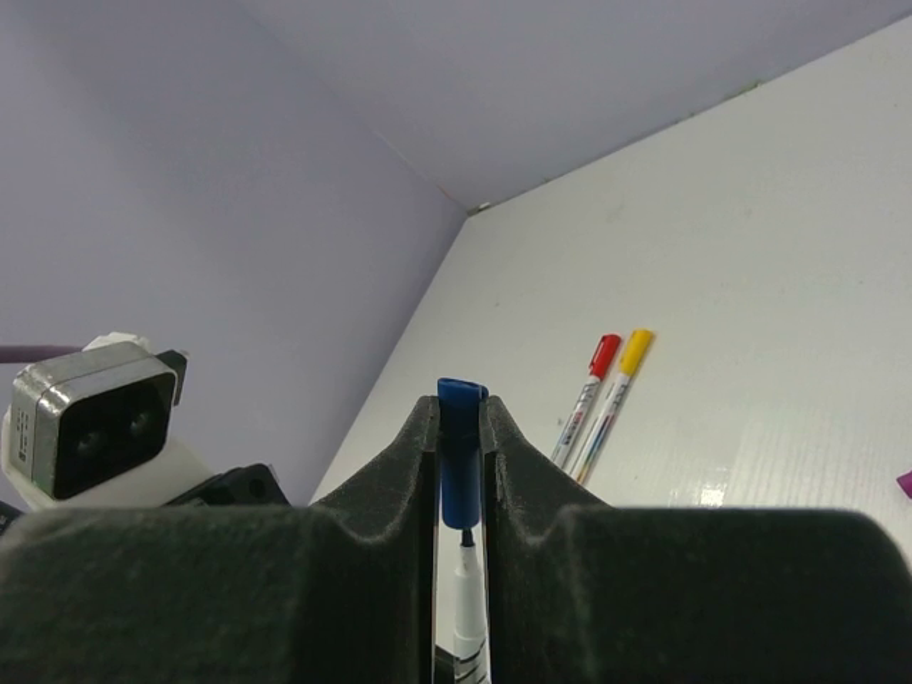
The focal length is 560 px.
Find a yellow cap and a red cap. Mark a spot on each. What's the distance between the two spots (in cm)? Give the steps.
Yellow cap: at (641, 338), depth ≈ 44.0 cm
Red cap: at (609, 342), depth ≈ 46.4 cm
Gap across the image ≈ 2.0 cm
Depth gap = 46.4 - 44.0 = 2.4 cm
Total distance = √(gap across the image² + depth gap²) = √(2.0² + 2.4²) = 3.1 cm
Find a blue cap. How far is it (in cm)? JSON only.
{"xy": [460, 398], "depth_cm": 14.1}
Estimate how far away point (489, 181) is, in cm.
88.8
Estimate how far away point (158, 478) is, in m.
0.204
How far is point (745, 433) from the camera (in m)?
0.334
